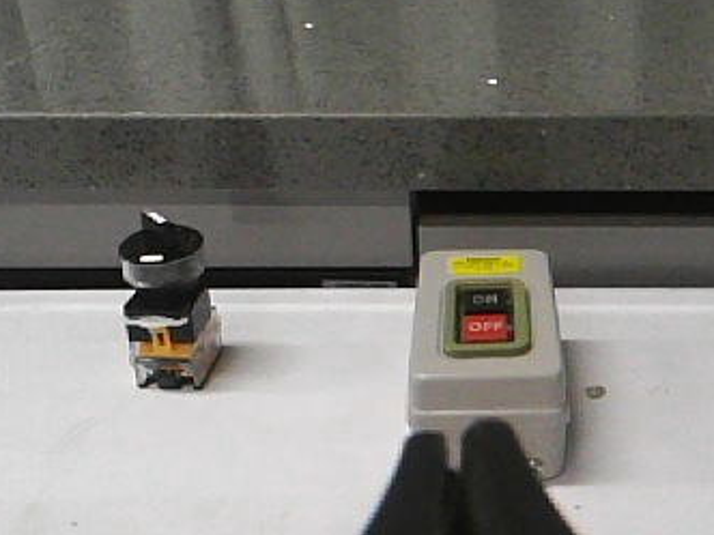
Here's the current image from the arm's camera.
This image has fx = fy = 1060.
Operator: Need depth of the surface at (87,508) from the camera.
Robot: 407 mm
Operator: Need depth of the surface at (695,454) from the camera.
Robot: 406 mm
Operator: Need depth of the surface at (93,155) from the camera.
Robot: 516 mm
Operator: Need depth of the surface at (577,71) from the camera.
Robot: 539 mm
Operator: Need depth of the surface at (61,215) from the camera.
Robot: 548 mm
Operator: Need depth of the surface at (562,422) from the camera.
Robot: 384 mm
